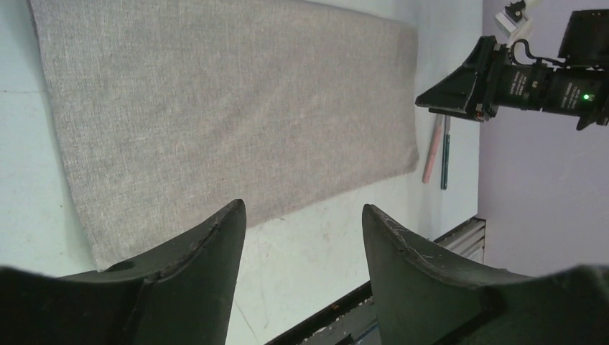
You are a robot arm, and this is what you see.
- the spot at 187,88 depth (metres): 0.289
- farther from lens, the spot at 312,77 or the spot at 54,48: spot at 312,77
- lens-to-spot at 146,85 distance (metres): 0.266
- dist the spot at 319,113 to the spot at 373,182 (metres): 0.154
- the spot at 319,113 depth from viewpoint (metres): 0.401
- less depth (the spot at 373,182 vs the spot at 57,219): spot at 57,219
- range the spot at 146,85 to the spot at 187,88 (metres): 0.035
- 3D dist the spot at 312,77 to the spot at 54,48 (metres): 0.254
